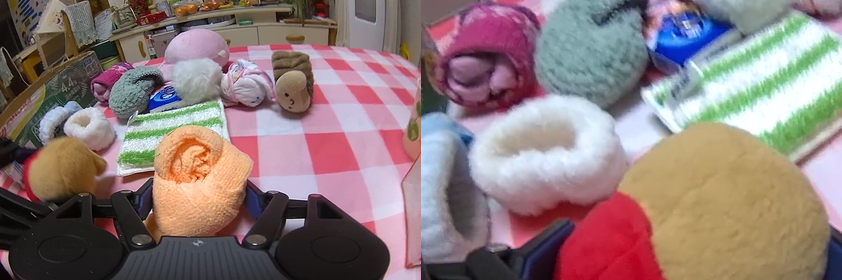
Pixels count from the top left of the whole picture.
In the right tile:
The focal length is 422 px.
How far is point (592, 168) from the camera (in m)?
0.195
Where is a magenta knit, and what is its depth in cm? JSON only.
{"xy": [488, 54], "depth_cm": 26.6}
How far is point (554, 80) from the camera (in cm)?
24.5
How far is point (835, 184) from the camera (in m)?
0.207
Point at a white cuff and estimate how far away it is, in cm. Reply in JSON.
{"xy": [550, 152], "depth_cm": 19.5}
